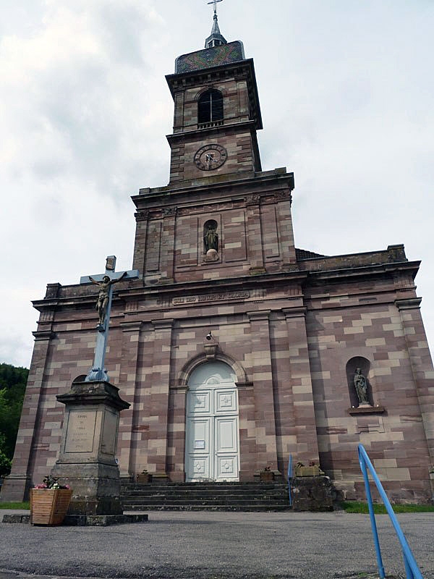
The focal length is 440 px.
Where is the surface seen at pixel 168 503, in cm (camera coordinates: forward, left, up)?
(1360, 150, -657)

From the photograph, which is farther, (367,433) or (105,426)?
(367,433)

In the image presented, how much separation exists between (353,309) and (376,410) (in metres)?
4.08

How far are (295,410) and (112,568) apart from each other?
41.6 ft

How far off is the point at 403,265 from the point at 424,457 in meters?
7.25

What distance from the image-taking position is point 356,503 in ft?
47.3

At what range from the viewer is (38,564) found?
4.49m

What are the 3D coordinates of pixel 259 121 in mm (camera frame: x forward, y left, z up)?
(29266, -2800, 11128)

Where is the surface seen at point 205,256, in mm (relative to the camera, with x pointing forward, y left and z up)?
(20469, 552, 1523)

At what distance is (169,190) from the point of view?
22.0 metres

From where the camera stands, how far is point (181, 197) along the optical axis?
22.0m

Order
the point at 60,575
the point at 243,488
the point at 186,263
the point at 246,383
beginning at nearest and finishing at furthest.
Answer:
1. the point at 60,575
2. the point at 243,488
3. the point at 246,383
4. the point at 186,263

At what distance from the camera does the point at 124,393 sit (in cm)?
1797

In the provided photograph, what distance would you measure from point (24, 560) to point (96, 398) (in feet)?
16.2

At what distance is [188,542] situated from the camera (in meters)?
5.95

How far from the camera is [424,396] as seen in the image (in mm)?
15812

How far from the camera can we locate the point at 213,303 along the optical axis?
18.9 m

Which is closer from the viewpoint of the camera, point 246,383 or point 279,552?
point 279,552

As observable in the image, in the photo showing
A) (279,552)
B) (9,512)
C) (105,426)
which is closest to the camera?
(279,552)

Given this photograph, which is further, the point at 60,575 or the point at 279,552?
the point at 279,552

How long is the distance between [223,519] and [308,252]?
1451 cm

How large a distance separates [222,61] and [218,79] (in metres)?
1.68

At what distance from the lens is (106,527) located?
25.2 ft
